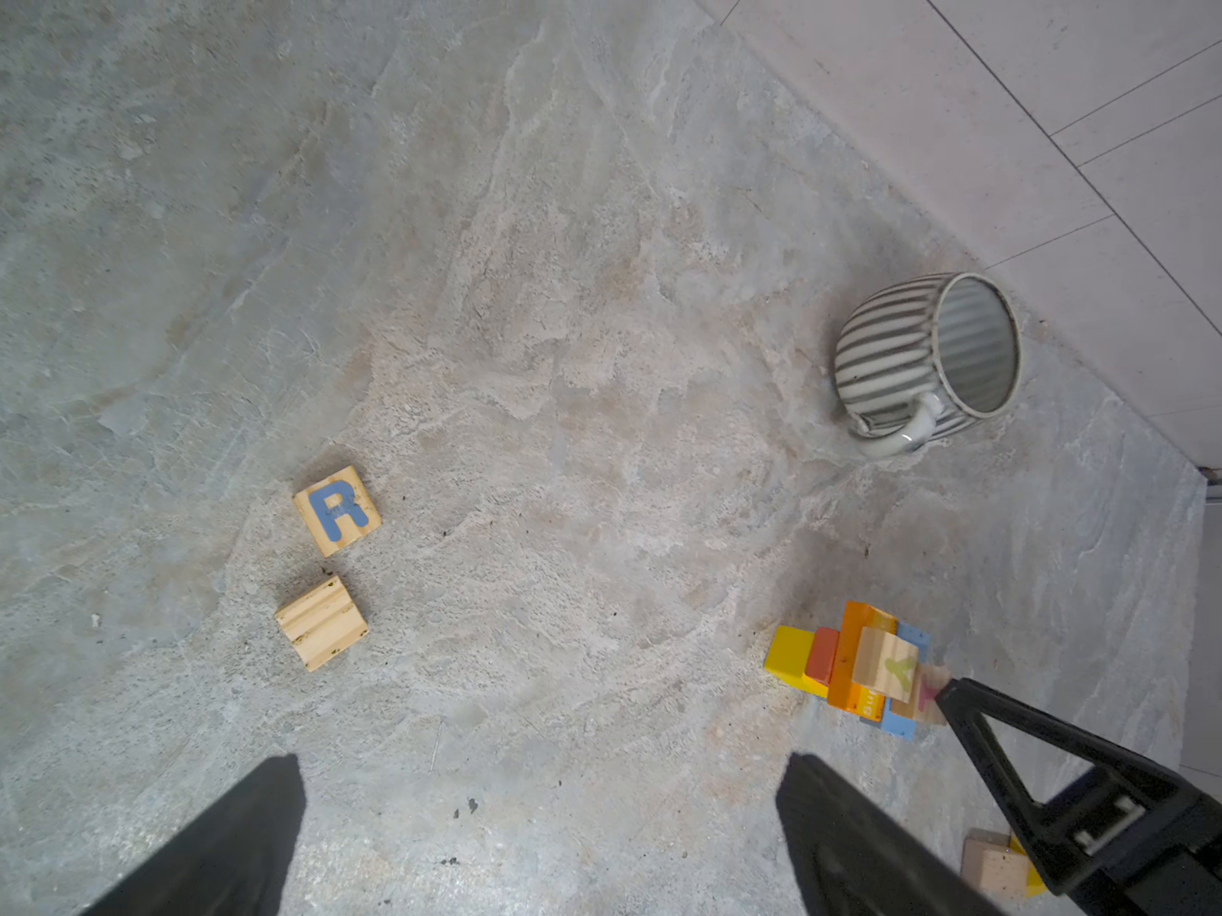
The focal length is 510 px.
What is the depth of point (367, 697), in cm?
25.1
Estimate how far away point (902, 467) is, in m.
0.41
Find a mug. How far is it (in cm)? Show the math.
Position in the image: (929, 358)
Edge pixels: (895, 284), (958, 432)
Span in pixels = √((958 - 895)² + (432 - 284)²) = 161 px
Actual span ≈ 9.7 cm
Depth = focal length × actual span / span in pixels = 510 × 9.7 / 161 = 30.7 cm
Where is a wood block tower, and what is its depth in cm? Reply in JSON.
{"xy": [865, 674], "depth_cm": 28.1}
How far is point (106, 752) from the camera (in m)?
0.21
